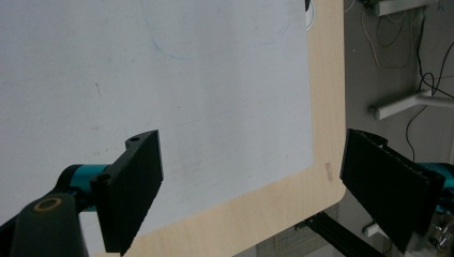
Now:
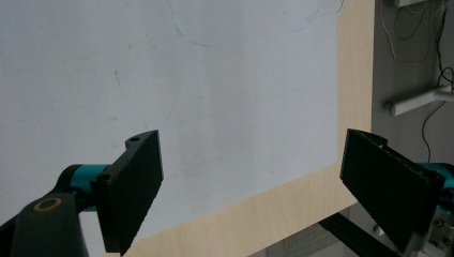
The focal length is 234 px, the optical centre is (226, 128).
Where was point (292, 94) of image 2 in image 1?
[267, 103]
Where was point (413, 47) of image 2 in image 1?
[395, 54]
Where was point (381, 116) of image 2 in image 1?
[366, 119]
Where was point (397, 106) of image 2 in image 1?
[381, 110]
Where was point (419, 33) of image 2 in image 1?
[399, 41]
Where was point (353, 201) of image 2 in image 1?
[331, 204]
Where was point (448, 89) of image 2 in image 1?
[428, 93]
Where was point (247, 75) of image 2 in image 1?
[223, 85]
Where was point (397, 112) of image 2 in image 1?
[382, 116]
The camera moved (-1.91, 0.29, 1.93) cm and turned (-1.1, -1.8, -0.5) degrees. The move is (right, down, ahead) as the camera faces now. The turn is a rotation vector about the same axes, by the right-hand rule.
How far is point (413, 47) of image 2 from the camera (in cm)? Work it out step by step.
Same point in image 1: (395, 54)
Lens distortion: small
With the camera's turn undone = (395, 54) rotated by (1.1, 1.8, 0.5) degrees = (408, 49)
Shift in x = 408 - 413 = -5 px, too small to triangulate
Depth ~ 156.8 cm
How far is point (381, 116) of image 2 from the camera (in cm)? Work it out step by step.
Same point in image 1: (366, 119)
Lens distortion: small
With the camera's turn undone = (366, 119) rotated by (1.1, 1.8, 0.5) degrees = (376, 116)
Shift in x = 376 - 381 = -5 px, too small to triangulate
Depth ~ 162.4 cm
